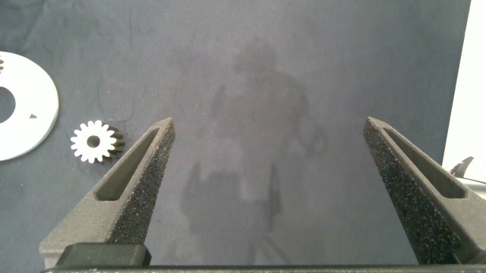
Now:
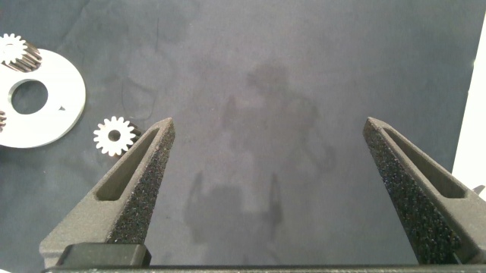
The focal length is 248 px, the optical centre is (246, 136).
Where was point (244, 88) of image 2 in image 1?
[228, 80]
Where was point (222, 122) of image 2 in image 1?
[207, 118]
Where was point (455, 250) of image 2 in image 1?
on the gripper
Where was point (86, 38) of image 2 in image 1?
[52, 36]
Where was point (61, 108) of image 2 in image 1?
[32, 115]
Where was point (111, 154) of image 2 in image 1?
[91, 161]
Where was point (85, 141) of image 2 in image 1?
[63, 149]
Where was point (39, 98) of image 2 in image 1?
[6, 106]
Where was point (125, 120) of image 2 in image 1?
[104, 123]
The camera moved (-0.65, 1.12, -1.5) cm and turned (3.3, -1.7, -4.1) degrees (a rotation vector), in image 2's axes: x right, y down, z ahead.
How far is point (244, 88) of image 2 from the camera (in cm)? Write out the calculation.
In image 1: (228, 80)
Lens distortion: small
With the camera's turn undone = (228, 80) rotated by (-3.3, 1.7, 4.1) degrees = (239, 94)
Shift in y = 94 - 88 = 6 px, too small to triangulate
Depth by eye: about 37.0 cm
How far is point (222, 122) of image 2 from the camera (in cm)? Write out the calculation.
In image 1: (207, 118)
Lens distortion: small
With the camera's turn undone = (207, 118) rotated by (-3.3, 1.7, 4.1) degrees = (215, 130)
Shift in y = 130 - 122 = 8 px, too small to triangulate
Depth by eye: about 35.8 cm
